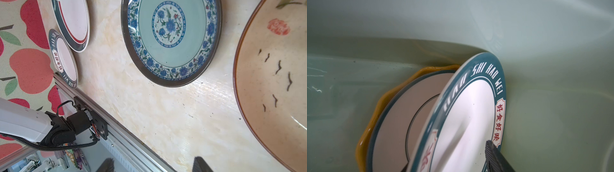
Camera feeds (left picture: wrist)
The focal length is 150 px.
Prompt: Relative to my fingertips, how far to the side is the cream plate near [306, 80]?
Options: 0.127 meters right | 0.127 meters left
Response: 0.127 meters right

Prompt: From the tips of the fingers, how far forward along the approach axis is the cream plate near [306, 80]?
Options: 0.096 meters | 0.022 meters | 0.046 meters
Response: 0.046 meters

